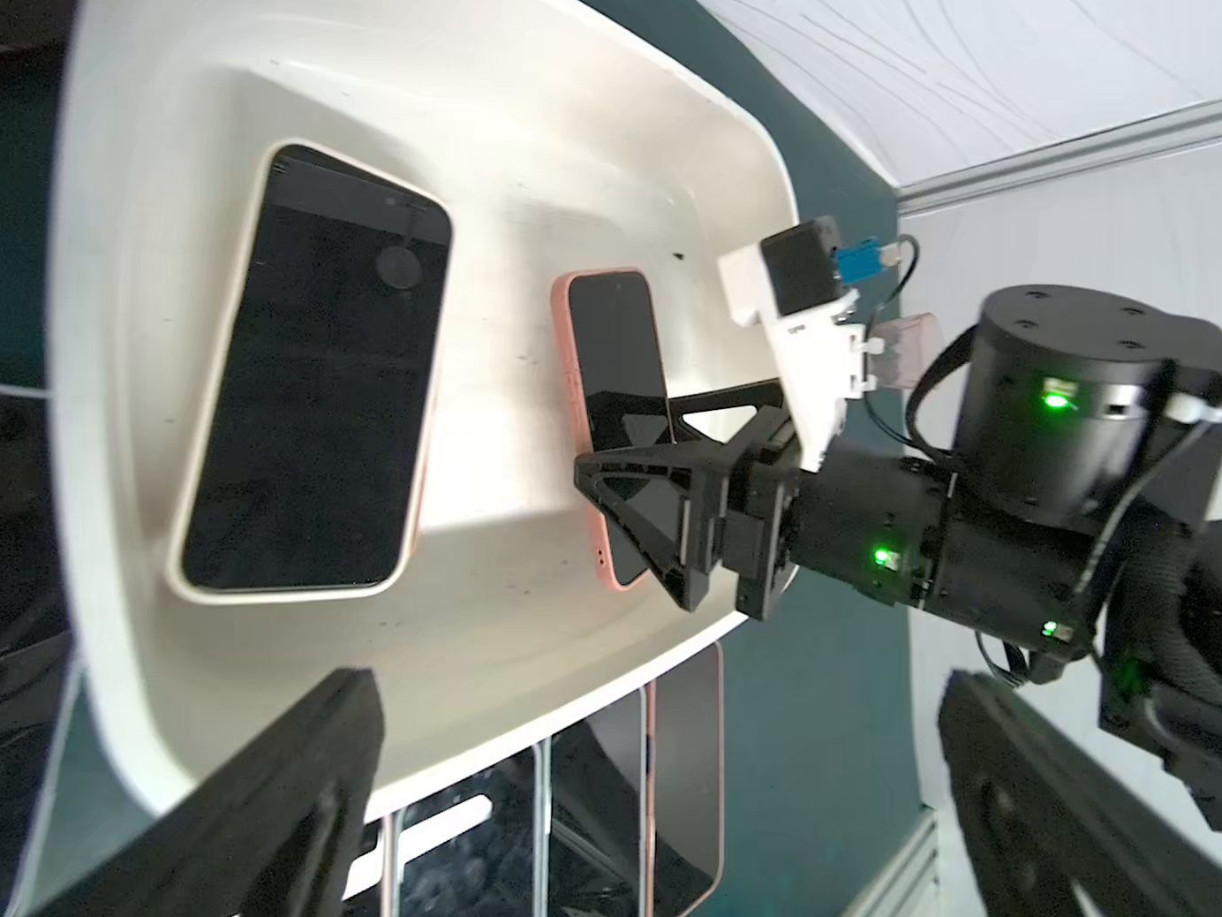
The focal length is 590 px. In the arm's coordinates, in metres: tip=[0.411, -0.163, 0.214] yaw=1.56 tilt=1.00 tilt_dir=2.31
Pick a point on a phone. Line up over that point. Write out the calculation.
Phone: at (304, 515)
Going straight down, the gripper lands at: (304, 577)
Gap right in the picture ≈ -0.002 m
Gap up in the picture ≈ 0.020 m
Picture right, in the arm's axes = (cos(yaw), sin(yaw)) = (cos(1.56), sin(1.56)) = (0.011, 1.000)
Picture up, in the arm's axes = (-sin(yaw), cos(yaw)) = (-1.000, 0.011)
Move = gap right · picture right + gap up · picture up = -0.002 · (0.011, 1.000) + 0.020 · (-1.000, 0.011) = (-0.020, -0.002) m
Goal = tip + move = (0.411, -0.163) + (-0.020, -0.002) = (0.391, -0.165) m
Distance to move = √((-0.020)² + (-0.002)²) = 0.02010 m
Lined up to begin with (within 0.02 m)? 0.02010 ≥ 0.02, so no
